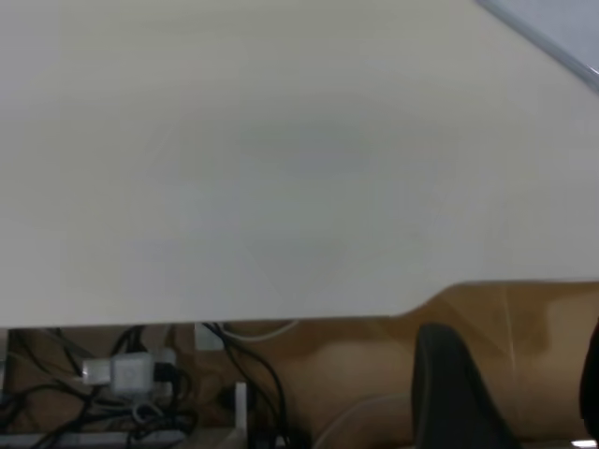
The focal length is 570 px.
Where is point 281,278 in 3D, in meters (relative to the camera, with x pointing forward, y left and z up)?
(0.450, 0.019, -0.037)

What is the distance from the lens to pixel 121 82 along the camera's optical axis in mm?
483

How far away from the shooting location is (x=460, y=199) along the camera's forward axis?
0.464m

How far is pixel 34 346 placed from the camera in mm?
1505

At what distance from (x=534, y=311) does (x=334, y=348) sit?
0.506 m

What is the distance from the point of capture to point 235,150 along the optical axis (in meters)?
0.472

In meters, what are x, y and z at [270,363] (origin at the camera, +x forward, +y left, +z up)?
(1.488, 0.093, -0.343)

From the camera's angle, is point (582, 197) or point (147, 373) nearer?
point (582, 197)

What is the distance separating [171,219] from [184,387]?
1.118 metres

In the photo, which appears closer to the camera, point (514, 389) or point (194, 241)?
point (194, 241)

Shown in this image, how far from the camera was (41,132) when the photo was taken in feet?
1.554

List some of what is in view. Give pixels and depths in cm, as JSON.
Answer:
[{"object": "bag", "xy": [562, 33], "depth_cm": 49.1}, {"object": "power adapter", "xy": [123, 369], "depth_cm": 143.1}]

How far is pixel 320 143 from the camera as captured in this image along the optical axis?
0.474 meters

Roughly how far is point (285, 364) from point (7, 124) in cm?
111.8

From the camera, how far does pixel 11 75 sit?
48.3cm

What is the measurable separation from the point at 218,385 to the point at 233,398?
5.0 cm

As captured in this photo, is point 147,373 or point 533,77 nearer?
point 533,77

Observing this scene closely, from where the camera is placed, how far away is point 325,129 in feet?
1.562
